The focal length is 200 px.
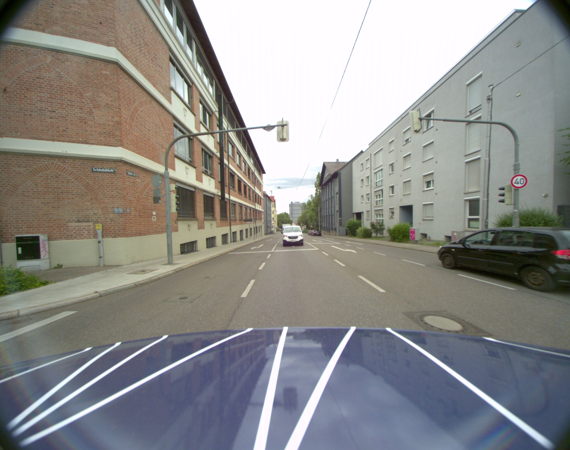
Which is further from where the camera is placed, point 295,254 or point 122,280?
point 295,254

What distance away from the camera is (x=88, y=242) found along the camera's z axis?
24.4ft

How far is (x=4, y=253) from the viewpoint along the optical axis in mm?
6652

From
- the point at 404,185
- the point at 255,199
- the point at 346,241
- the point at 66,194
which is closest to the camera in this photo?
the point at 66,194

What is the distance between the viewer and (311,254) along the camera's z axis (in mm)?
11997

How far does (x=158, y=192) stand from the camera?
8.40 metres

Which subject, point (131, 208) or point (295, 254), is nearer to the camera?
point (131, 208)

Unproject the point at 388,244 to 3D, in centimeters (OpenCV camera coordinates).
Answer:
(945, 155, 1843)

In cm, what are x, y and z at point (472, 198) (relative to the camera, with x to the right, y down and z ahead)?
(1308, -205, 1407)

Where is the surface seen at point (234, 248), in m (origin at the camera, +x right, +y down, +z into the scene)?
(-4.35, 1.81, 16.70)

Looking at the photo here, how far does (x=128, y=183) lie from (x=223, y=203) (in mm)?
12850

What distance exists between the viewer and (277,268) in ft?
26.8

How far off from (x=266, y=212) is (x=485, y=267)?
6558cm

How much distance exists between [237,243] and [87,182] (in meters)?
16.4

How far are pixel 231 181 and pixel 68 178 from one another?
17.2m

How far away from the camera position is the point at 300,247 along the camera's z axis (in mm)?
16498

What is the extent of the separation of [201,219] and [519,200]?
1984cm

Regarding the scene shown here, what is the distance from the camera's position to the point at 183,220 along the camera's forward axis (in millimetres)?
12198

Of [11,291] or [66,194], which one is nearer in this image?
[11,291]

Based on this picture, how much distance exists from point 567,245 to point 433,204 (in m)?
15.0

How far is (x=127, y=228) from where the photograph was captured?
805cm

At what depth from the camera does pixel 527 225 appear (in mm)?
8786

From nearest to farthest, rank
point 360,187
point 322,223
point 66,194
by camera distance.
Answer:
1. point 66,194
2. point 360,187
3. point 322,223
